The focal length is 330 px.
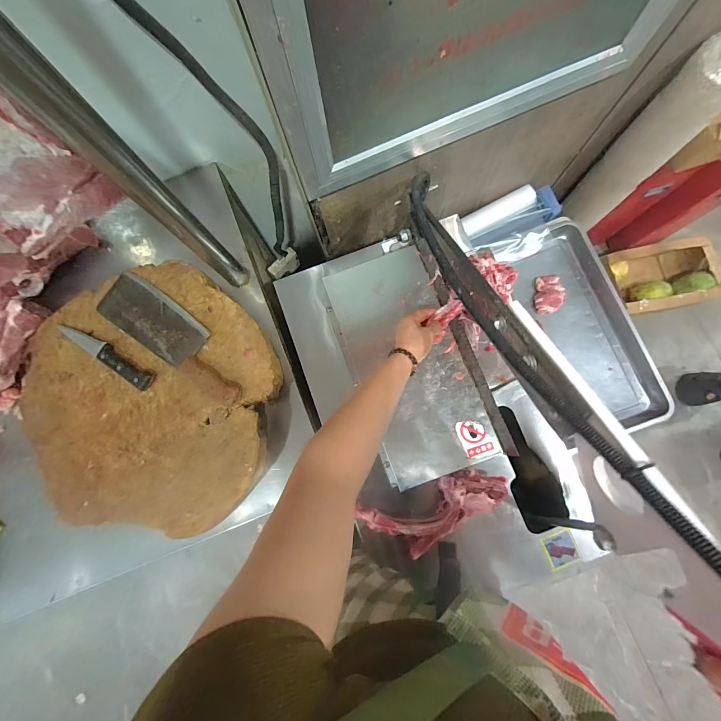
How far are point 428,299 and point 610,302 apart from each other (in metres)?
0.619

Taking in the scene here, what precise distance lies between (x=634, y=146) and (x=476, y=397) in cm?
78.0

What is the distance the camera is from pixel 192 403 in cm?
64.1

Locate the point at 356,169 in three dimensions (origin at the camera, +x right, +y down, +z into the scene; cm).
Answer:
(-0.8, -35.8, 62.3)

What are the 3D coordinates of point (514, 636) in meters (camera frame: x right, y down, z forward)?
(0.139, 0.249, 0.300)

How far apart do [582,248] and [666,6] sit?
51.5 cm

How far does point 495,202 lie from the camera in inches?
38.96

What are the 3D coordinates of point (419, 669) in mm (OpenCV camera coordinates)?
(39, 202, 217)

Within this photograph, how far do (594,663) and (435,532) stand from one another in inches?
47.83

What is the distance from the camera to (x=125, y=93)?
618 millimetres

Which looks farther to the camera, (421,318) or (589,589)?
(589,589)

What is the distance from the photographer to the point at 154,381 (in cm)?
64.9

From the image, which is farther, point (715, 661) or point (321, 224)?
point (321, 224)

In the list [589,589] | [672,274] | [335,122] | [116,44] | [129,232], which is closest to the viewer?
[335,122]

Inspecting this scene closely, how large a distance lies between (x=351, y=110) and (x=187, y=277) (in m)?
0.431

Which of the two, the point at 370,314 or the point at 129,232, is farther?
the point at 129,232

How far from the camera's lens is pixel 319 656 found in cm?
20.0

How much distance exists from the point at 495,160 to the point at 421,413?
2.087ft

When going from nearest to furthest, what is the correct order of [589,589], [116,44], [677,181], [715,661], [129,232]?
[715,661] < [116,44] < [129,232] < [677,181] < [589,589]

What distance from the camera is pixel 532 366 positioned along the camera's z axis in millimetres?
407

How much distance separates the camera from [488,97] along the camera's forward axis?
592mm

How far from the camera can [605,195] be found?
0.940m

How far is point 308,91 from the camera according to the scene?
1.441 ft
